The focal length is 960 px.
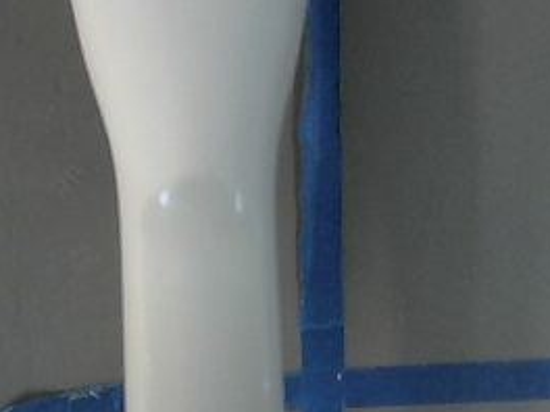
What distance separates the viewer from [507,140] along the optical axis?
221 mm

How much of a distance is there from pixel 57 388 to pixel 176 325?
0.077m

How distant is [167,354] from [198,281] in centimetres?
1.3

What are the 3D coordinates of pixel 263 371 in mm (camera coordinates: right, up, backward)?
(-2, -27, -159)

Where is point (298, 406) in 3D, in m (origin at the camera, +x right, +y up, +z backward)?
(0.005, -0.047, -0.227)

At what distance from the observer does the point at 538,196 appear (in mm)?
224

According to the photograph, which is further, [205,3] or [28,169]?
[28,169]

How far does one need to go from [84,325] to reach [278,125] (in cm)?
7.8

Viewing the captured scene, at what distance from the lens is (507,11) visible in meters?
0.215

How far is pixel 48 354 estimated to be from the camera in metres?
0.218

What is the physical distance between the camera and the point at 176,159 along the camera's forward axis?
0.158 meters

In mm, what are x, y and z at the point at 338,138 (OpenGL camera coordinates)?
(14, 15, -215)

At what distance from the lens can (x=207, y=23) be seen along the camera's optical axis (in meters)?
0.158

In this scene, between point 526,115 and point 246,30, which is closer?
point 246,30

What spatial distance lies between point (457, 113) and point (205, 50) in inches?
3.10

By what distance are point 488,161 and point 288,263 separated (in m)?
0.049

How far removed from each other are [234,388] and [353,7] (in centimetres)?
9.3

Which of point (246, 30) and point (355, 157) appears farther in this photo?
point (355, 157)

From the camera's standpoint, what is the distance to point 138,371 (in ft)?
0.510

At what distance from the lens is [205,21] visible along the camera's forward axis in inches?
6.21

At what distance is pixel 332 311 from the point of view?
0.223 m
